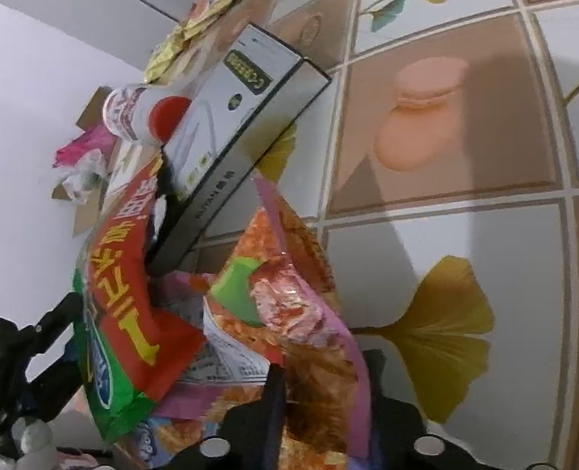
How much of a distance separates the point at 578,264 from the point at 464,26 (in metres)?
0.098

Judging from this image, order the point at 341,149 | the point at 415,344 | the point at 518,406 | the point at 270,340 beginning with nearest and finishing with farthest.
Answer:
the point at 518,406
the point at 415,344
the point at 270,340
the point at 341,149

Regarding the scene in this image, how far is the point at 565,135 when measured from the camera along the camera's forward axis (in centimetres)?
7.9

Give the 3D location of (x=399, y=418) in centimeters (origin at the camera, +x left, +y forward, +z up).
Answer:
(-2.6, 7.9, -4.4)

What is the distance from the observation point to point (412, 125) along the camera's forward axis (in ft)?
0.379

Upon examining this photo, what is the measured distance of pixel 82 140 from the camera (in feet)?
3.826

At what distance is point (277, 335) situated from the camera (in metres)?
0.109

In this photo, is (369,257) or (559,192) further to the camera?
(369,257)

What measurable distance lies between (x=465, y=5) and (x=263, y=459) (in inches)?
6.51

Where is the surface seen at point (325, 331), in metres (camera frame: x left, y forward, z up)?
(-0.010, 0.100, -0.026)

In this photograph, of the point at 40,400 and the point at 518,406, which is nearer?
the point at 518,406

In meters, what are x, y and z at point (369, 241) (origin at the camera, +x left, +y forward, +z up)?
(-0.024, 0.111, -0.002)

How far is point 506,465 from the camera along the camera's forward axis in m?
0.063

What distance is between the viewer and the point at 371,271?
108 mm

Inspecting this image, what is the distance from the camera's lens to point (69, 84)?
110.2cm

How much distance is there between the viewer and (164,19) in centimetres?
119.1

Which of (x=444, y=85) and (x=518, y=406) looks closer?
(x=518, y=406)

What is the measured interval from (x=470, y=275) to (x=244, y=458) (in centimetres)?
7.0

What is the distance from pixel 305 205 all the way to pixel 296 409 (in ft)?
0.232

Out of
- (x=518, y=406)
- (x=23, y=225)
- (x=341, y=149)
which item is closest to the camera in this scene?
(x=518, y=406)

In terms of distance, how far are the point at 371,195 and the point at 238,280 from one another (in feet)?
0.168

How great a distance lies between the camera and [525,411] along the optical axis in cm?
6.5

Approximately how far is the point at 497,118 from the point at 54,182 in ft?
5.372
